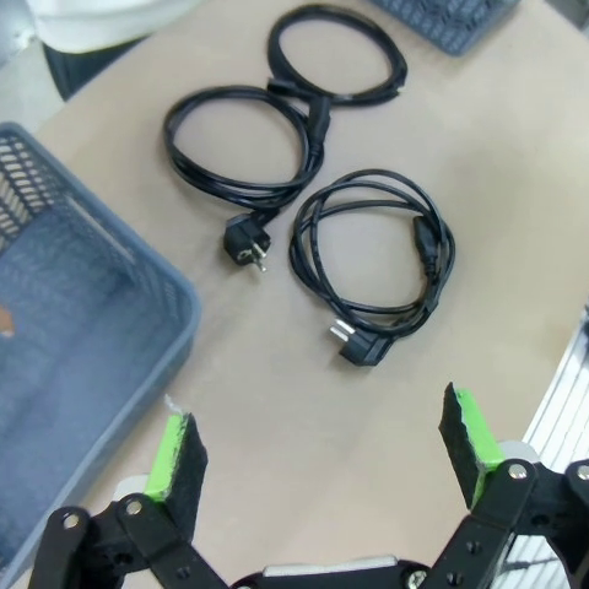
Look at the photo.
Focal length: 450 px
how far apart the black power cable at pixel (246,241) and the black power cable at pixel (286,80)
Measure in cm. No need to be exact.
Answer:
20 cm.
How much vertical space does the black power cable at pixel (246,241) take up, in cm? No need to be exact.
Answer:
3 cm.
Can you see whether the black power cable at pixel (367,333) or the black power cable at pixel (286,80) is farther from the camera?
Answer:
The black power cable at pixel (286,80).
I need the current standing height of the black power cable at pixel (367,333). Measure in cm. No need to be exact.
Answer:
3 cm.
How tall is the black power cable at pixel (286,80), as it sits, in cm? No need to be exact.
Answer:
2 cm.
